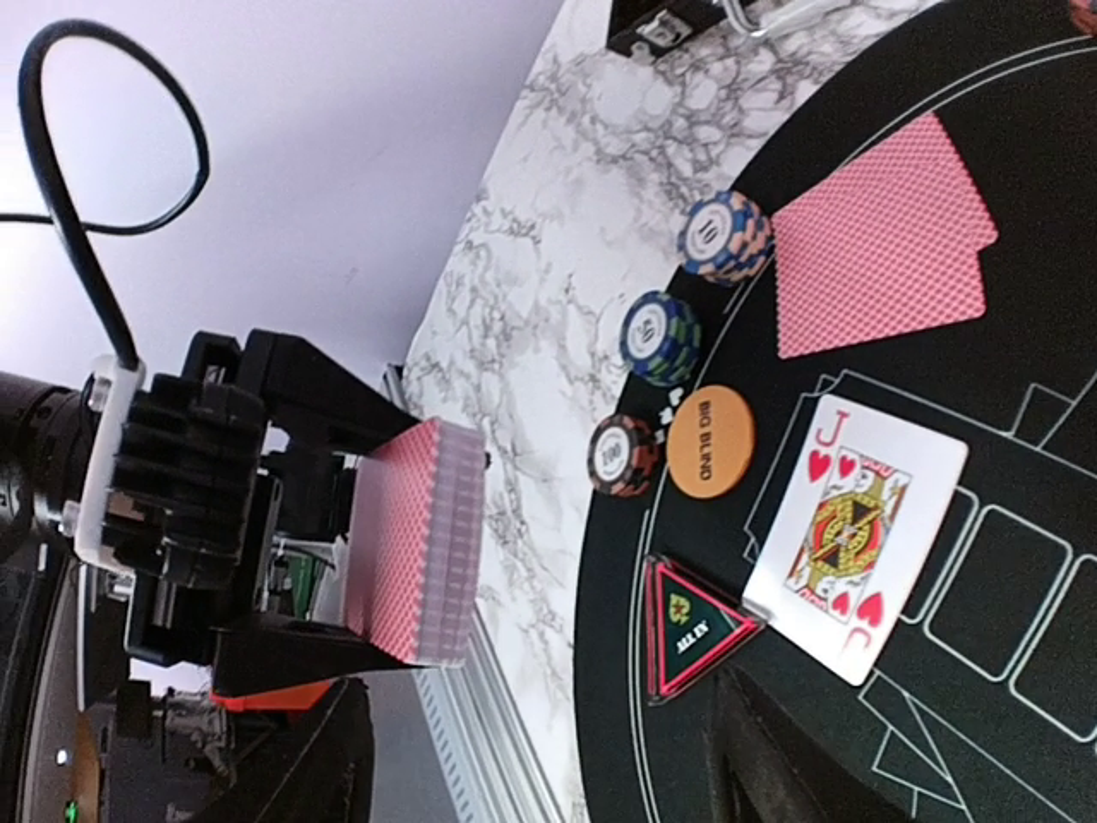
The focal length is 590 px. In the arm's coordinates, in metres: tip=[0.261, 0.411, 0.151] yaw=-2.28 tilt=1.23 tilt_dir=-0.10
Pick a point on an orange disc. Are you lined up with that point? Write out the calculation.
Orange disc: at (710, 444)
Spot straight below the gripper: (887, 653)
Offset right in the image ≈ -0.064 m
Offset up in the image ≈ 0.095 m
Image right, in the arm's axes = (cos(yaw), sin(yaw)) = (cos(-2.28), sin(-2.28)) = (-0.651, -0.759)
Image up, in the arm's axes = (-sin(yaw), cos(yaw)) = (0.759, -0.651)
Move = offset right × image right + offset up × image up = -0.064 × (-0.651, -0.759) + 0.095 × (0.759, -0.651) = (0.114, -0.013) m
New position = tip + move = (0.261, 0.411) + (0.114, -0.013) = (0.375, 0.398) m
Length of the move = √(0.114² + (-0.013)²) = 0.115 m
Lined up (within 0.02 m)? 0.115 ≥ 0.02, so no
